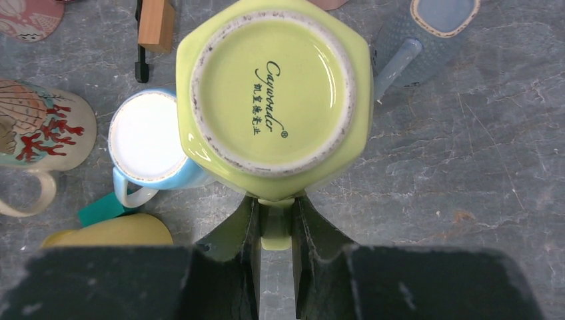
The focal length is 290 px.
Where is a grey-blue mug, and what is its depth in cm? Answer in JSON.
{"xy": [418, 39], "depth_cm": 21.4}
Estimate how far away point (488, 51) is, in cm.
28.1
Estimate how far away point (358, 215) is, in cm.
28.9
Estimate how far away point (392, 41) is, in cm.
23.6
